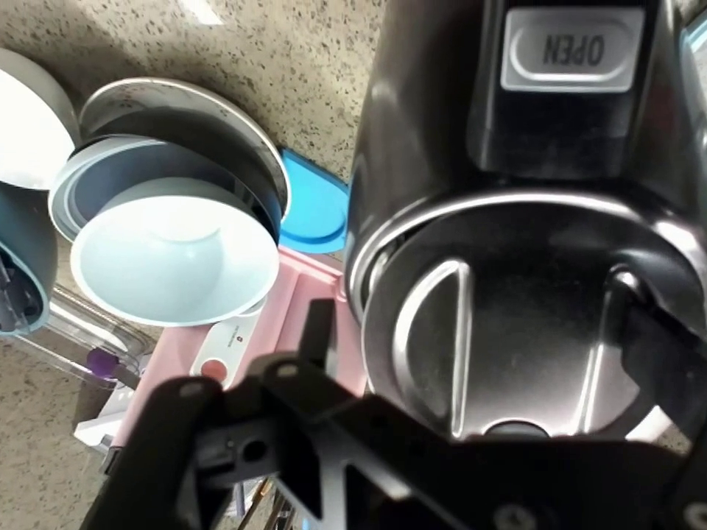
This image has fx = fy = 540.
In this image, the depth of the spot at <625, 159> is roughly 6 inches.
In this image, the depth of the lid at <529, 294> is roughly 6 inches.
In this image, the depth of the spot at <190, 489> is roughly 3 inches.
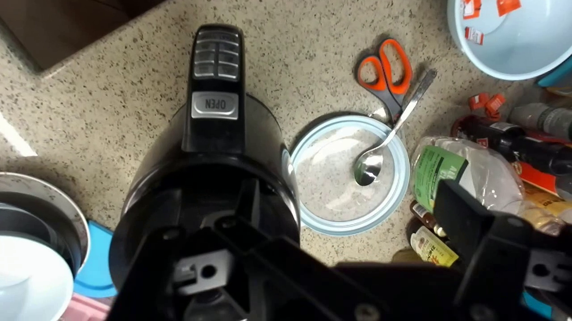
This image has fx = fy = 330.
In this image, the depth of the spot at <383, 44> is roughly 17 inches.
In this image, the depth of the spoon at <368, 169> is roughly 19 inches.
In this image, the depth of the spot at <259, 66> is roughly 17 inches.
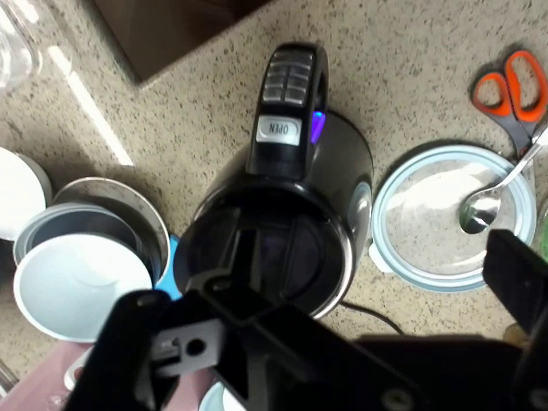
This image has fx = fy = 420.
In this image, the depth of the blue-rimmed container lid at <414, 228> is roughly 20 inches.
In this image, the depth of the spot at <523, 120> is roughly 17 inches.
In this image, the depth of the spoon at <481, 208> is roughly 19 inches.
